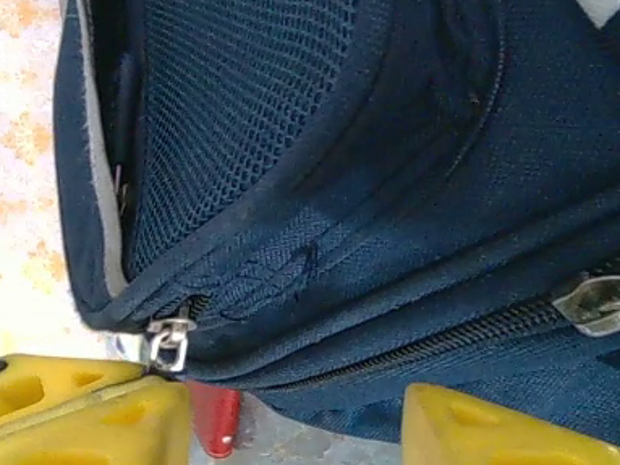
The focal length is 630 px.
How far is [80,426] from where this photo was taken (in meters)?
0.077

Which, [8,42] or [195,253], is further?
[8,42]

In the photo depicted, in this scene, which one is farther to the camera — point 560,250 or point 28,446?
point 560,250

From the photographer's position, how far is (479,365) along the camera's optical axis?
12.3cm

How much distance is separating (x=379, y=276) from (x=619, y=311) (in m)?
0.038

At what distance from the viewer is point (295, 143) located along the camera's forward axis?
9.3 centimetres

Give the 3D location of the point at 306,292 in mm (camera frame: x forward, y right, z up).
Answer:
(121, -1, -11)

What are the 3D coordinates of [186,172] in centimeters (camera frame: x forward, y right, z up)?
(11.3, -2.2, 1.1)

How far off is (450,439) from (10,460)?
49mm

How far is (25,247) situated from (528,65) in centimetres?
68.1

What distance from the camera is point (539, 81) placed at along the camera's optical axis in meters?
0.091

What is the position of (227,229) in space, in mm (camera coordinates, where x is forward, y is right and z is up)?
(105, -14, 1)

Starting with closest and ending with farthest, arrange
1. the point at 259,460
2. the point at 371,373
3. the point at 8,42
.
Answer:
1. the point at 371,373
2. the point at 259,460
3. the point at 8,42

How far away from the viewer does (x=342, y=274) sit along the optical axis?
0.115 meters

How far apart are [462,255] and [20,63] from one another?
69.1cm

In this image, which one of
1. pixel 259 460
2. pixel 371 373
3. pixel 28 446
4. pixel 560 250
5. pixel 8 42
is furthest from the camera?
pixel 8 42

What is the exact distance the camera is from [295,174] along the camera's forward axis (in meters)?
0.095

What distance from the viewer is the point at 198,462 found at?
0.491 m

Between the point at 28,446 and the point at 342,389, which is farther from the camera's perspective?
the point at 342,389

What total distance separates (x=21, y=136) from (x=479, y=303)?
2.208 feet

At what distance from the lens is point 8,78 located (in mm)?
668

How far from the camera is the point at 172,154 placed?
0.117 m
